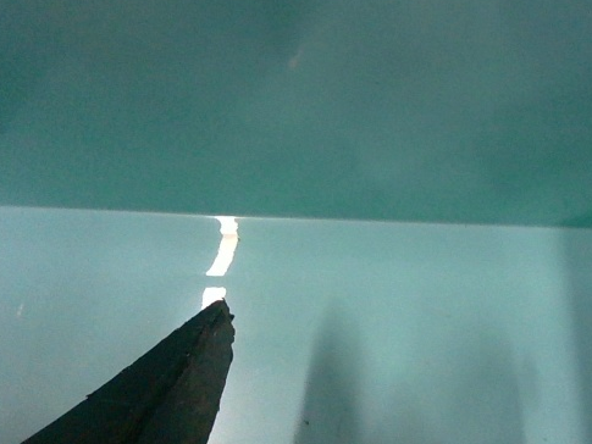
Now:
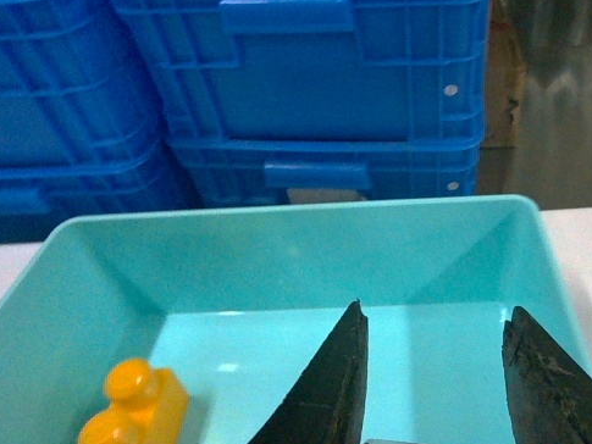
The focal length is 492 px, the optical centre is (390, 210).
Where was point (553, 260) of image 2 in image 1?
out of view
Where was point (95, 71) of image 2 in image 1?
out of view
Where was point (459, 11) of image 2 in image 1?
out of view
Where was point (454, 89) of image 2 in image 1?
out of view
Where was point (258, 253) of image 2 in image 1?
[94, 66]
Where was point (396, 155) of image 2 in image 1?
out of view
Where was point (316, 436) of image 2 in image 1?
on the gripper
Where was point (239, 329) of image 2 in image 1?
[116, 260]
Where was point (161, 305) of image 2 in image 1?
out of view
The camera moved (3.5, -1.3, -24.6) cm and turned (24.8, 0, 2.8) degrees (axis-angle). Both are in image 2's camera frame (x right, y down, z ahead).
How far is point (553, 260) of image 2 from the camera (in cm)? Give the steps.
In image 1: out of view, so can't triangulate
Depth by eye ≈ 27.0 cm
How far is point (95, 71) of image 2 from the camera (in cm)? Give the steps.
In image 1: out of view, so can't triangulate
Depth by eye ≈ 40.9 cm
